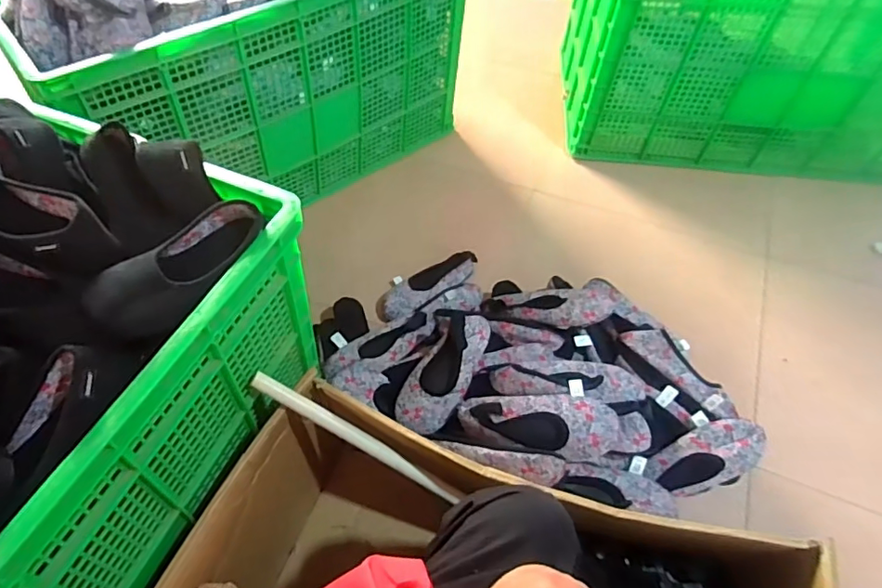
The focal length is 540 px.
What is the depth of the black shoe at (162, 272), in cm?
64.5
